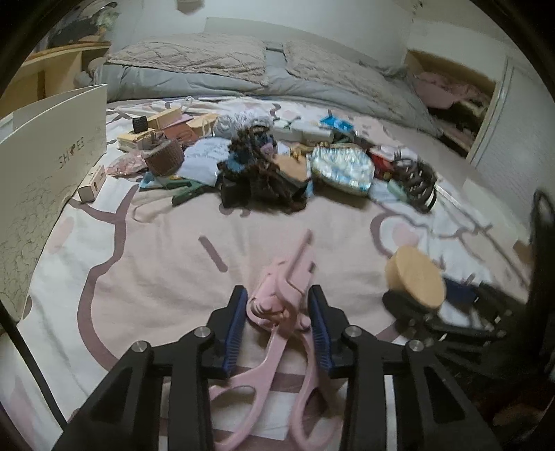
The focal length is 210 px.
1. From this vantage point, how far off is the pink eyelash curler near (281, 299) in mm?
88 millimetres.
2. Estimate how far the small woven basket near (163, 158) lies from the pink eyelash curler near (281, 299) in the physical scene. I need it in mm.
181 millimetres.
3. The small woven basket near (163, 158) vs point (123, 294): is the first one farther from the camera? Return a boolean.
True
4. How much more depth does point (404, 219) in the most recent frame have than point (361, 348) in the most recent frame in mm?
169 millimetres.
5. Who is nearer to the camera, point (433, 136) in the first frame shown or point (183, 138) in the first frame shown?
Point (183, 138) in the first frame shown.
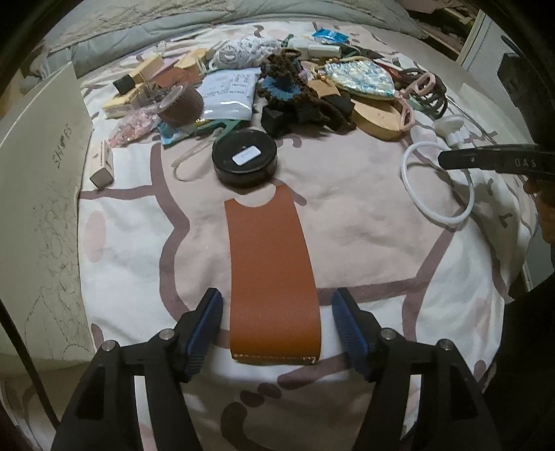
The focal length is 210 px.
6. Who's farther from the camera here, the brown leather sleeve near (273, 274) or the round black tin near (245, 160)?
The round black tin.
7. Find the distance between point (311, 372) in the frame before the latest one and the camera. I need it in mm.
92 millimetres.
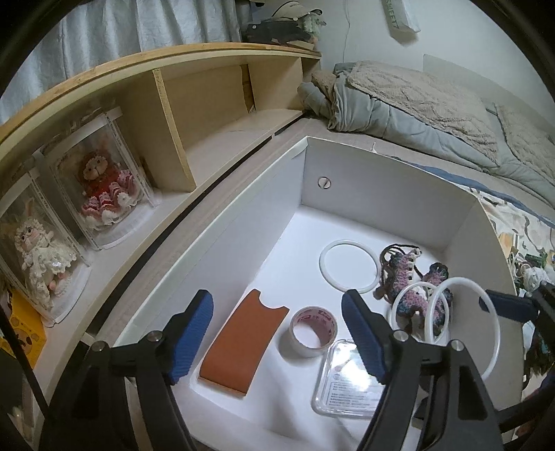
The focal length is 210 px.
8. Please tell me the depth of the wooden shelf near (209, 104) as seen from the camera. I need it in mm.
614 millimetres.
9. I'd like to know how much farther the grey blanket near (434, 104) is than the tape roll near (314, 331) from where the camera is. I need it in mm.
310 millimetres.
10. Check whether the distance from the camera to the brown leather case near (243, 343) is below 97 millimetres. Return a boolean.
False
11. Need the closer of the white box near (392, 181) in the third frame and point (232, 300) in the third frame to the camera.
Point (232, 300) in the third frame.
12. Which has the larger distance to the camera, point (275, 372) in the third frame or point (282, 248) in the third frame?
Point (282, 248) in the third frame.
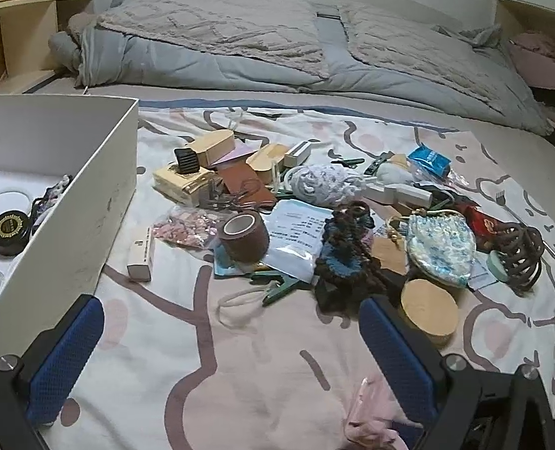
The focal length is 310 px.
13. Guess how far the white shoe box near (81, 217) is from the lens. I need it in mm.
173 millimetres.
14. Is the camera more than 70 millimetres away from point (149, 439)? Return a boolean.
True
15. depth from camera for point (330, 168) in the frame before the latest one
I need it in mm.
274 millimetres.
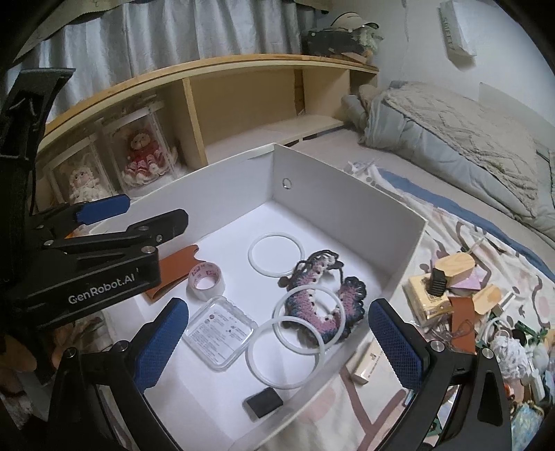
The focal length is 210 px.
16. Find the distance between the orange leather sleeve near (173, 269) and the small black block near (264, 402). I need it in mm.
202 millimetres.
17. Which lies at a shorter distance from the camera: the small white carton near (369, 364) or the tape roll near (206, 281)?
The small white carton.
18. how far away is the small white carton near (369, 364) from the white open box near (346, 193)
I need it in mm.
210 millimetres.
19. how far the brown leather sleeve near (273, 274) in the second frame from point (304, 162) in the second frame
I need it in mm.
92 millimetres.
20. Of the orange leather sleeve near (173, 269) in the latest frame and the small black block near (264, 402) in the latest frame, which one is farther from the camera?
The orange leather sleeve.
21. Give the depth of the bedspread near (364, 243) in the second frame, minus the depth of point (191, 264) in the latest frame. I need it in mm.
-144 millimetres.
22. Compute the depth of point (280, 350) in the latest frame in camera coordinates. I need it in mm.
213 millimetres.
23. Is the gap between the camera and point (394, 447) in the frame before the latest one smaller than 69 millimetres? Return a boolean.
False
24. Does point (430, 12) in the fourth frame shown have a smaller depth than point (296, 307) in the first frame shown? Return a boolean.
False
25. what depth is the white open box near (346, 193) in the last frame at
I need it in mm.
272 millimetres.
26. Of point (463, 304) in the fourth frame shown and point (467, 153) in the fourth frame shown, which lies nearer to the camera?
Point (463, 304) in the fourth frame shown.
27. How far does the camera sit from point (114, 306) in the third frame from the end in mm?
249 millimetres.
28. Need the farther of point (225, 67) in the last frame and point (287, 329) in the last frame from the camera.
Point (225, 67) in the last frame.
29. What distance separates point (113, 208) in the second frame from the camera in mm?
134 millimetres.
